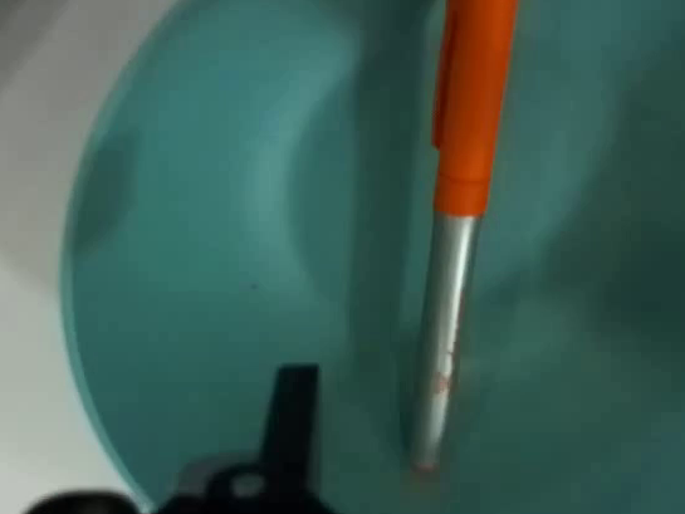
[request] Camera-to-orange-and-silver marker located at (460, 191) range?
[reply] 21.2 cm.
